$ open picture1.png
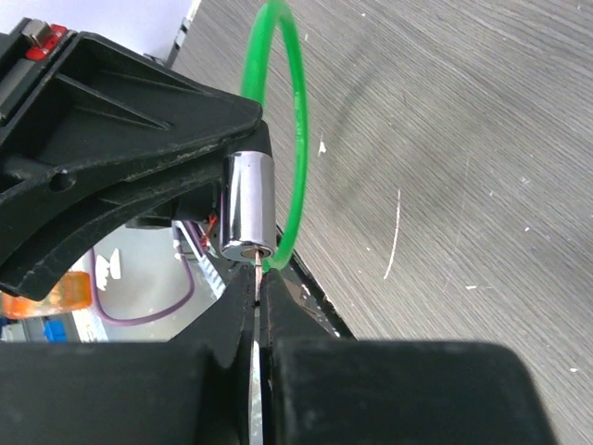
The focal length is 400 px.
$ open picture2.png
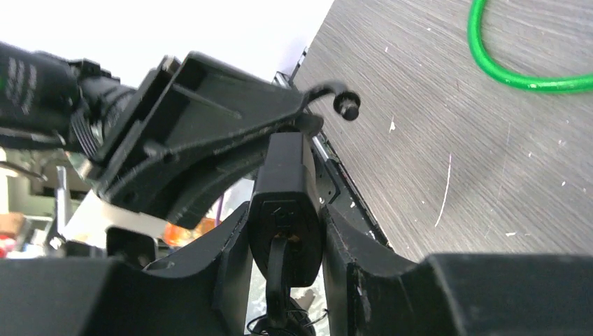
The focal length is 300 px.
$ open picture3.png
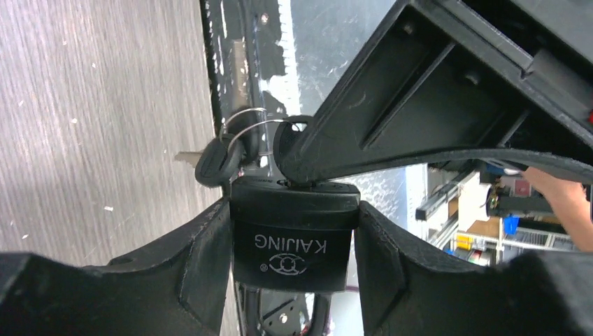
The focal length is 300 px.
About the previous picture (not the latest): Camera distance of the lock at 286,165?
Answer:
5in
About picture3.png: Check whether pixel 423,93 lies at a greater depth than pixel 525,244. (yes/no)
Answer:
no
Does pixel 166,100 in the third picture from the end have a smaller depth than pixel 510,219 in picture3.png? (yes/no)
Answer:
yes
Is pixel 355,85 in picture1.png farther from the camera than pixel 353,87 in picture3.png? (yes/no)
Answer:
yes
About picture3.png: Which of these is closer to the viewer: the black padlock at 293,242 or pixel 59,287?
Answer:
pixel 59,287
